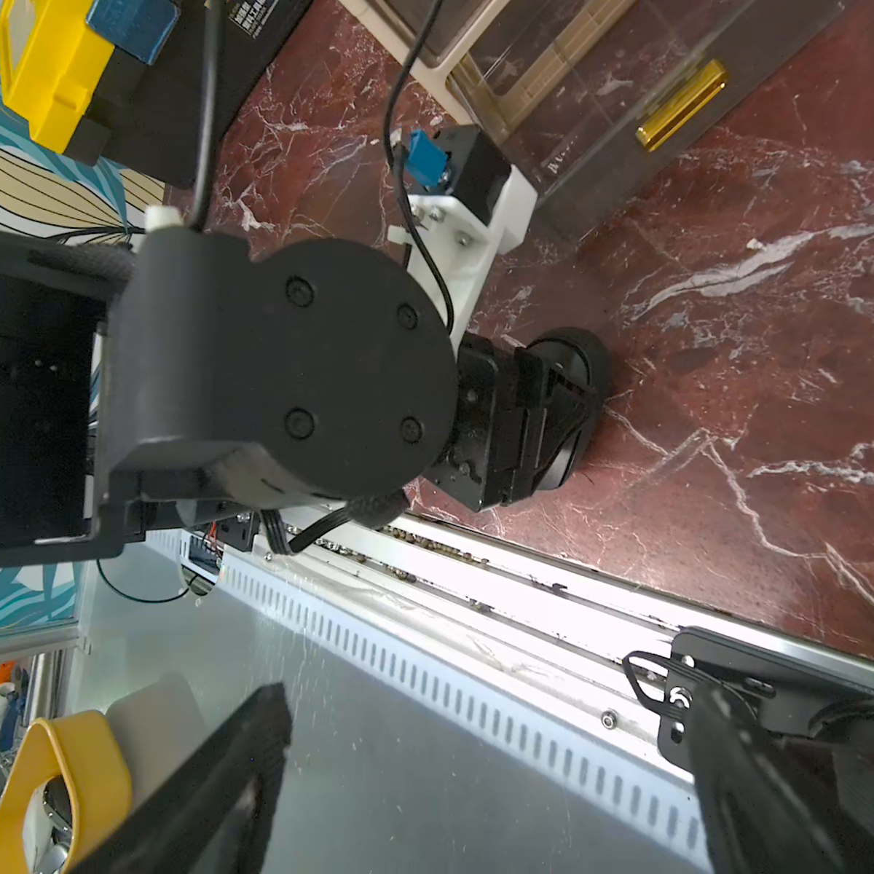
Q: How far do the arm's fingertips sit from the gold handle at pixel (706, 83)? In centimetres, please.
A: 29.0
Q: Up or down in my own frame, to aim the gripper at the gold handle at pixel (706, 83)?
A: up
